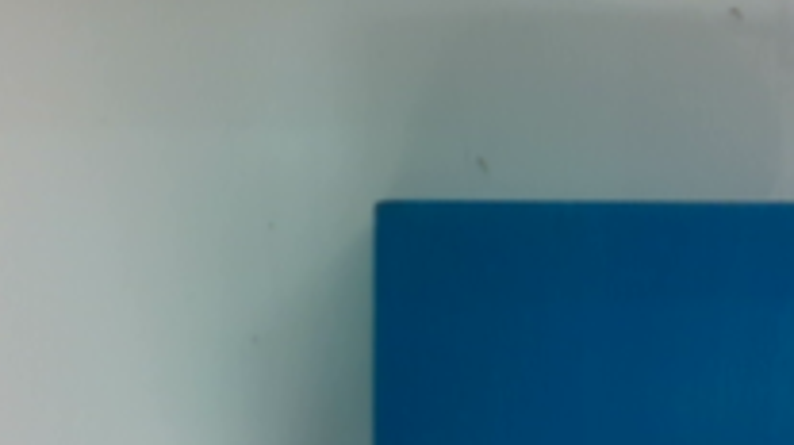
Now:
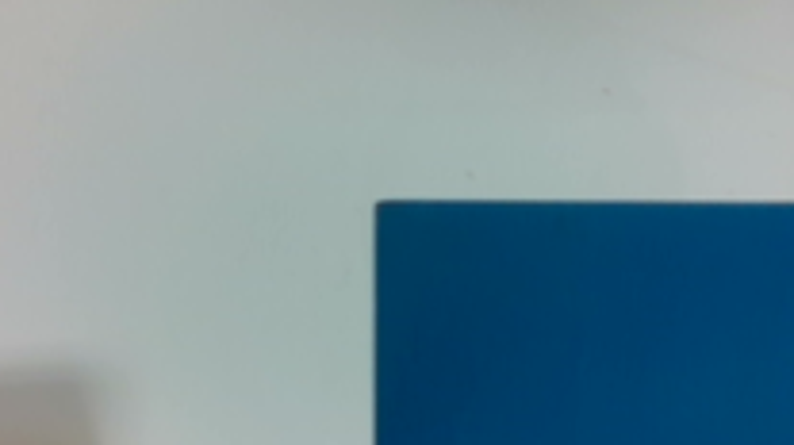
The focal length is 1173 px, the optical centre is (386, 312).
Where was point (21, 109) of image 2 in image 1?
out of view
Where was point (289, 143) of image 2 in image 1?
[146, 101]
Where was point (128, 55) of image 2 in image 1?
out of view
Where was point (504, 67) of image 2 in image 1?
out of view
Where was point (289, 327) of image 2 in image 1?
out of view
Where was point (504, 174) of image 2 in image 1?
[549, 163]
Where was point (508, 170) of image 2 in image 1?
[556, 155]
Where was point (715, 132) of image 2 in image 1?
out of view
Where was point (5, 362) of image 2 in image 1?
out of view
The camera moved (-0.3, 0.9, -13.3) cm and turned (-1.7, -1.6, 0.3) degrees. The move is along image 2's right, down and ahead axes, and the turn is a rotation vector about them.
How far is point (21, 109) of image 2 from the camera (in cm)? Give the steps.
Match in image 1: out of view, so can't triangulate
Depth ≈ 28.3 cm
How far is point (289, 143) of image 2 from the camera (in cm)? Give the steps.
Match in image 1: (146, 101)
Lens distortion: small
Corrected for the turn = (146, 101) rotated by (1.7, 1.6, -0.3) degrees = (177, 67)
Parallax in x = 177 − 289 = -112 px
Pixels from centre = 177 − 386 = -209 px
Depth = (focal length × move right − pixels from centre × move ahead) ÷ parallax = (1173 × (-0.3) − (-209) × (-13.3)) ÷ (-112) = (-351.9 − 2779.7) ÷ (-112) = -3131.6 ÷ (-112) = 28.0 cm
